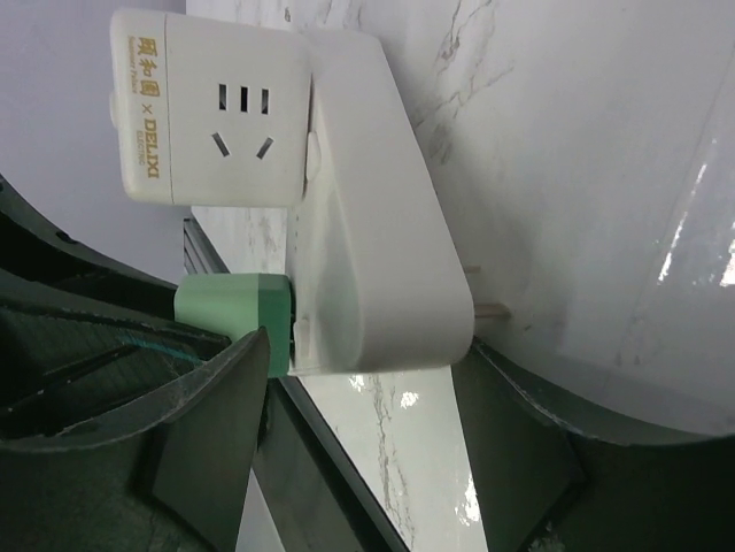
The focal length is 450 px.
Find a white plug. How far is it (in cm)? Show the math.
Pixel: (210, 100)
Edges: (112, 104), (308, 115)
Span in the image = √((308 - 112)² + (115 - 104)²) = 196 px
Physical span ≈ 5.8 cm
Depth = focal length × physical span / span in the image = 450 × 5.8 / 196 = 13.3 cm
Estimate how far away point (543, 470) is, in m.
0.074
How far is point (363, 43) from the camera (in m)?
0.163
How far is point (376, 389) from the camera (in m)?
0.208
